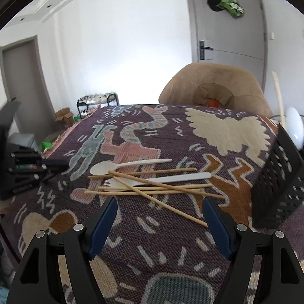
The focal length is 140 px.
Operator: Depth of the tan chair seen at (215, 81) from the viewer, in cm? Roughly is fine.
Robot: That's 59 centimetres.
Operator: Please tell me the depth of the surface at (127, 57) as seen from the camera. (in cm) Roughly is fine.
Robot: The camera is 149 centimetres from the surface at (127, 57).
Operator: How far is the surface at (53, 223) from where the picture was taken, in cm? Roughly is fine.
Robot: Roughly 18 centimetres.
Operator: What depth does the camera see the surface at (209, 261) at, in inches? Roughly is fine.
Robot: 5 inches from the camera.
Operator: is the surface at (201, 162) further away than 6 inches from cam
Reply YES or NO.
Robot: YES
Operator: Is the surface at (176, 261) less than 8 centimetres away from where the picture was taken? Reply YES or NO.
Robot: NO
